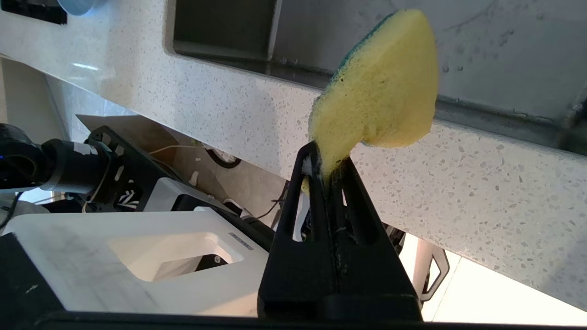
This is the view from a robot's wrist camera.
Is pixel (x=128, y=301) further back in the scene than pixel (x=287, y=61)?
(A) No (B) Yes
(A)
Please report the distance between the lens and pixel (x=33, y=27).
(A) 27.9 cm (B) 135.0 cm (C) 61.4 cm
(C)
Pixel (x=57, y=302) is how far from the camera?
(A) 9.0 cm (B) 16.9 cm (C) 4.8 cm (D) 2.6 cm
(B)
Which is farther away in this picture, pixel (x=238, y=80) or pixel (x=99, y=188)?
(A) pixel (x=238, y=80) (B) pixel (x=99, y=188)
(B)
distance camera pixel (x=114, y=17)
(A) 66.0 cm (B) 45.1 cm
(B)
Say how far pixel (x=33, y=27) is from pixel (x=114, y=17).
(A) 10.3 cm (B) 22.0 cm (C) 15.0 cm (D) 32.2 cm
(D)
What's the length of the vector from pixel (x=287, y=61) to pixel (x=57, y=302)?
(A) 92.1 cm (B) 175.2 cm (C) 48.4 cm
(C)
